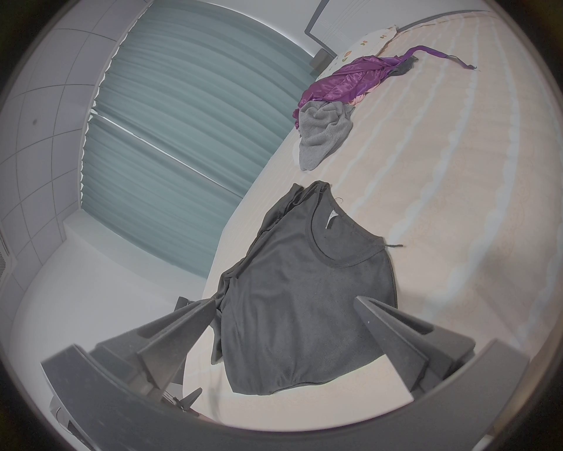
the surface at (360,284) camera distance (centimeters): 14.6
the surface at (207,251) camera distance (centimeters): 208.9
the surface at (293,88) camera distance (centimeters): 118.0
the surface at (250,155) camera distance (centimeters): 149.4
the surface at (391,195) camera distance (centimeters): 16.1
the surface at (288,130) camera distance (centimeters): 140.5
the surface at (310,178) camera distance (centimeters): 36.7
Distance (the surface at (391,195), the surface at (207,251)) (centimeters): 231.5
